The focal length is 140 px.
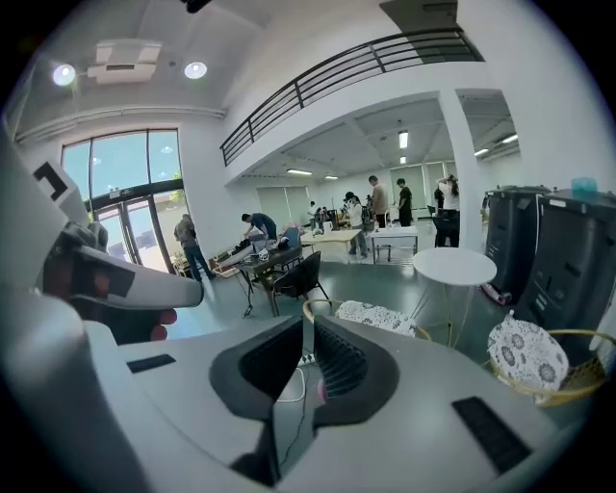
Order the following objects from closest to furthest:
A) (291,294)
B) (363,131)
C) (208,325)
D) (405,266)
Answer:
(291,294)
(208,325)
(405,266)
(363,131)

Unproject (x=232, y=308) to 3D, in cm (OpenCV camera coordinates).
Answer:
(-107.2, 92.4, 188.3)

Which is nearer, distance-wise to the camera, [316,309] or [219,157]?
[316,309]

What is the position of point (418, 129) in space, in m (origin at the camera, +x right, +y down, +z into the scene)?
(2.694, -2.788, 2.452)

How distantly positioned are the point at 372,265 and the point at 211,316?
8.738 feet

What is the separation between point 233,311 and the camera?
1818 millimetres

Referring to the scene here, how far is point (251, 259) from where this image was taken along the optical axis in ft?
5.149

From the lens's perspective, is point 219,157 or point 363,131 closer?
point 363,131

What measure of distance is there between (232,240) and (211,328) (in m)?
3.573

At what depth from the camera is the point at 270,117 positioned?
2.668m

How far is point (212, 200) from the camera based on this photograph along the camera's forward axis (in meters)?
3.983

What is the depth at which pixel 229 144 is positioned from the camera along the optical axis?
367.9 centimetres

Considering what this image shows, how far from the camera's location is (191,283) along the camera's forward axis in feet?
0.328

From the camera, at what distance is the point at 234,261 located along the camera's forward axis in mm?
1471

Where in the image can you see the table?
(454, 268)

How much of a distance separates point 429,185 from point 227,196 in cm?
801.6

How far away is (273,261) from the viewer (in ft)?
4.829

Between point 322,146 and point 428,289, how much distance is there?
12.683 ft
